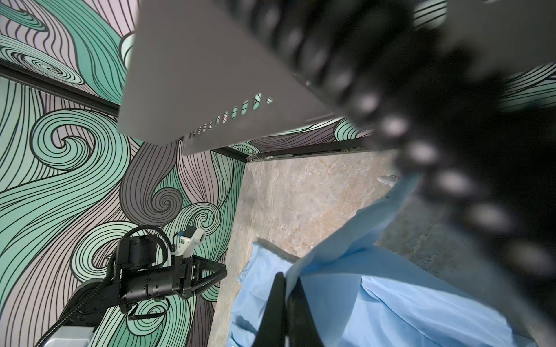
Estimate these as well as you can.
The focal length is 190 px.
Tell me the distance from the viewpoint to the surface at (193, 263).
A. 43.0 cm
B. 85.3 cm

A

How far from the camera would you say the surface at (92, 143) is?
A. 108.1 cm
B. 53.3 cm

B

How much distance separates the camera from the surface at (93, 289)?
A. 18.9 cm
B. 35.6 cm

B

